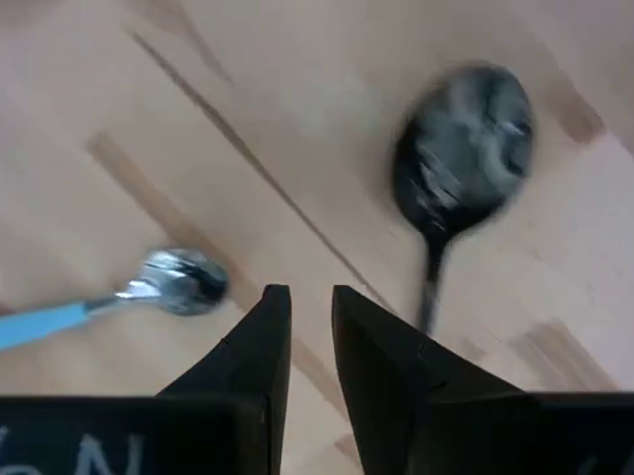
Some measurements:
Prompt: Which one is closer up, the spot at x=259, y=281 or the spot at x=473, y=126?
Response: The spot at x=473, y=126

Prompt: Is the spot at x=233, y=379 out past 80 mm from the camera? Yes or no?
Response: No

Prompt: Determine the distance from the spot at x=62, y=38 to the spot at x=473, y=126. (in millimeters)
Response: Roughly 137 mm

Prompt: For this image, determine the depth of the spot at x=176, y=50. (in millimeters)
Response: Roughly 137 mm

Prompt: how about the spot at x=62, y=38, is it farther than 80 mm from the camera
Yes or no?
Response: Yes

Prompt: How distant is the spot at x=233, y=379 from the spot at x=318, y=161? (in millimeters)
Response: Roughly 95 mm

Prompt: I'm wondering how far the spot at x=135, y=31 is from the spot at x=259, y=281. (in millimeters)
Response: Roughly 97 mm

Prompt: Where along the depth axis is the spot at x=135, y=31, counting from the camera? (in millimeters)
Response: Roughly 136 mm

